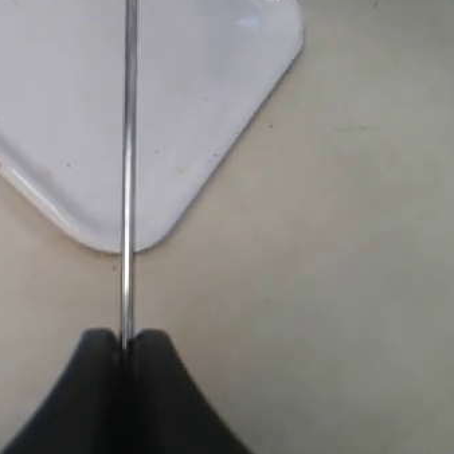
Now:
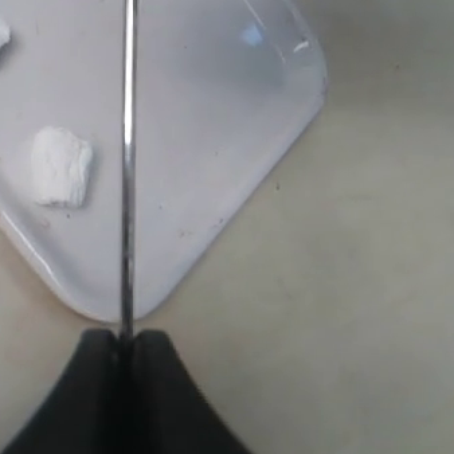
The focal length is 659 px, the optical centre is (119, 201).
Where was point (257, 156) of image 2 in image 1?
[244, 96]
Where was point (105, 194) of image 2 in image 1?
[101, 142]
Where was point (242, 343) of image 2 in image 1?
[253, 267]
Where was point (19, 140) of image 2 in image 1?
[13, 101]
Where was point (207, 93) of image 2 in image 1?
[187, 44]
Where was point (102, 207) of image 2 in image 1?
[100, 154]
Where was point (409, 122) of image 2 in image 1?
[395, 53]
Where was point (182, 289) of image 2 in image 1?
[187, 222]
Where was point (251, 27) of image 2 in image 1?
out of view
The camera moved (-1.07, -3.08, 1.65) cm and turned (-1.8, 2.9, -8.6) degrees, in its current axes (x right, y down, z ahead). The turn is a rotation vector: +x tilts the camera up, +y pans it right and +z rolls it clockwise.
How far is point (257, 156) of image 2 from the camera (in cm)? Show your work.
Same point in image 1: (244, 96)
Lens distortion: small
Without the rotation = (244, 96) rotated by (1.8, -2.9, 8.6) degrees = (226, 93)
Shift in y = 93 - 156 = -63 px
Pixels from centre = 93 - 201 = -108 px
Depth = (focal length * move down - pixels from centre * move ahead) / shift = (659 * (-3.08) - (-108) * 1.65) / (-63) = (-2029.72 - (-178.2)) / (-63) = -1851.52 / (-63) = 29.4 cm
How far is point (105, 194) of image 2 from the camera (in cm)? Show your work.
Same point in image 1: (101, 142)
Lens distortion: small
Without the rotation = (101, 142) rotated by (1.8, -2.9, 8.6) degrees = (78, 116)
Shift in y = 116 - 194 = -78 px
Pixels from centre = 116 - 201 = -85 px
Depth = (focal length * move down - pixels from centre * move ahead) / shift = (659 * (-3.08) - (-85) * 1.65) / (-78) = (-2029.72 - (-140.25)) / (-78) = -1889.47 / (-78) = 24.2 cm
